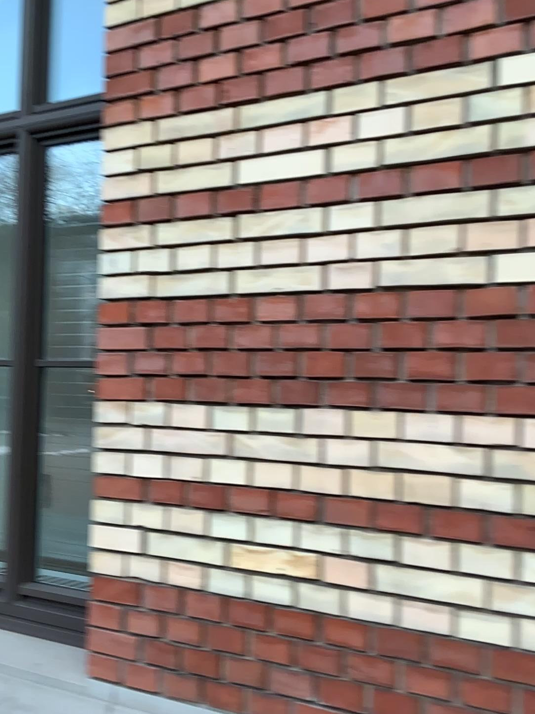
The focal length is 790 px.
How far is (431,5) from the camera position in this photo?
1.81 meters

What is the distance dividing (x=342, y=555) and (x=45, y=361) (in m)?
1.38

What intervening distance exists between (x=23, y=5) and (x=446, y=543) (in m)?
2.43

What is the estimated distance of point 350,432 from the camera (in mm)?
1843

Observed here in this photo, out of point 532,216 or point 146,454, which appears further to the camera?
point 146,454

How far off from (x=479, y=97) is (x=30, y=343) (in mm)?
1660

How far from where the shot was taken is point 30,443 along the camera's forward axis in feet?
8.72

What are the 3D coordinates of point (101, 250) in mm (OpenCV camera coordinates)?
(-468, -300, 2211)

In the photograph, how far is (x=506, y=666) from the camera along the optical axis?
1647 mm

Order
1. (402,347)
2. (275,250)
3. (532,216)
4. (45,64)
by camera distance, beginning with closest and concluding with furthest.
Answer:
(532,216) → (402,347) → (275,250) → (45,64)

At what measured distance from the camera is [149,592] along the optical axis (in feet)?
6.89

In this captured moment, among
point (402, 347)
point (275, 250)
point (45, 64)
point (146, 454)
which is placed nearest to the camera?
point (402, 347)

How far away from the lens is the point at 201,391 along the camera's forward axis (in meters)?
2.04

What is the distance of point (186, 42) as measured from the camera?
2.12 metres

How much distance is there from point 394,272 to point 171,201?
2.19 feet

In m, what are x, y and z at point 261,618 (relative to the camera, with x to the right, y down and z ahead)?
(-0.02, 0.64, 1.94)

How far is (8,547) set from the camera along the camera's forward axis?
2.65 m

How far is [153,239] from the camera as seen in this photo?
2.14 metres

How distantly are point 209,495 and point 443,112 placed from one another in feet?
3.56

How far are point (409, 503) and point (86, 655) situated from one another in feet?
3.49

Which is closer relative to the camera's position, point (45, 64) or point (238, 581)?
point (238, 581)

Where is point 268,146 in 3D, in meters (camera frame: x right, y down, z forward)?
(0.00, -0.53, 1.99)

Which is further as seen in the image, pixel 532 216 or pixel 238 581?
pixel 238 581
